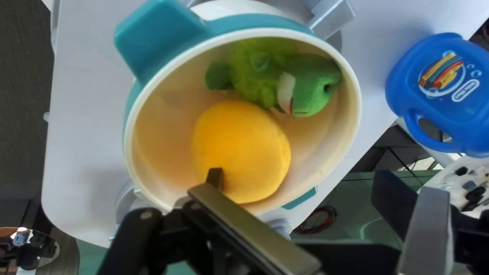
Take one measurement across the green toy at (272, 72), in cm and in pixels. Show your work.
True span ≈ 5.7 cm
Edges: (229, 57), (333, 93)
Span in the image = √((333 - 229)² + (93 - 57)²) = 110 px
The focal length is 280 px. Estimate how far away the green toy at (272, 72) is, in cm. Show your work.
Distance = focal length × true span / span in the image = 280 × 5.7 / 110 = 14.5 cm
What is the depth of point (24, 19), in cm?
111.3
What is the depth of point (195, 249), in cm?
11.3
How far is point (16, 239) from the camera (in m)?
1.430
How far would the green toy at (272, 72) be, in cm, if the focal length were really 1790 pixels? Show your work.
Distance = focal length × true span / span in the image = 1790 × 5.7 / 110 = 92.8 cm
